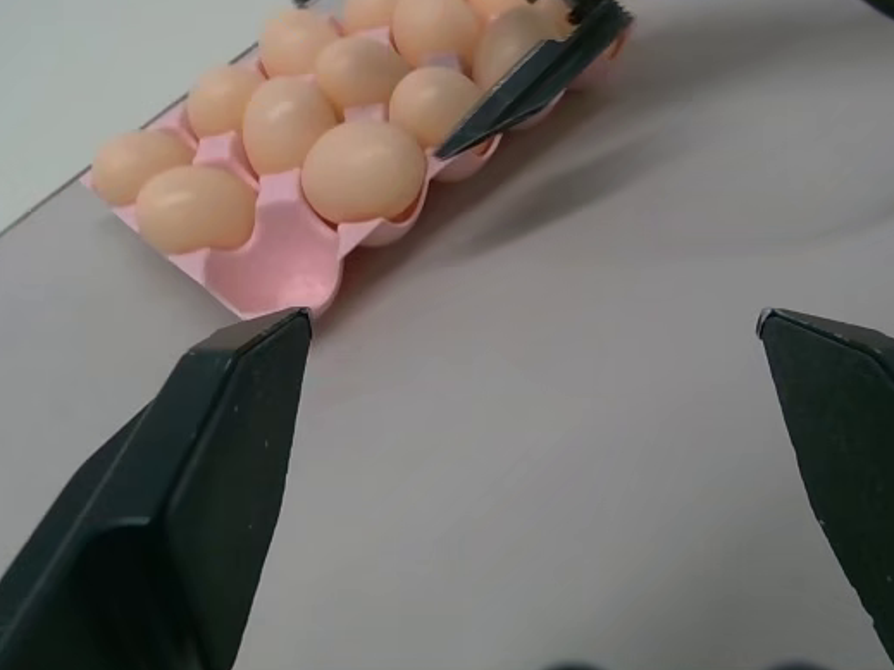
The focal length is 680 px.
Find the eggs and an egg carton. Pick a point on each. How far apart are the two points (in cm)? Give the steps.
Eggs: at (364, 171), depth ≈ 26.0 cm
Egg carton: at (274, 274), depth ≈ 25.8 cm
Difference in the image plane ≈ 5.2 cm
Depth difference = 26.0 - 25.8 = 0.2 cm
Distance = √(difference in the image plane² + depth difference²) = √(5.2² + 0.2²) = 5.2 cm
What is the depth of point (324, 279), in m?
0.256
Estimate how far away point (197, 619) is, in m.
0.065
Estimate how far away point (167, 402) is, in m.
0.070
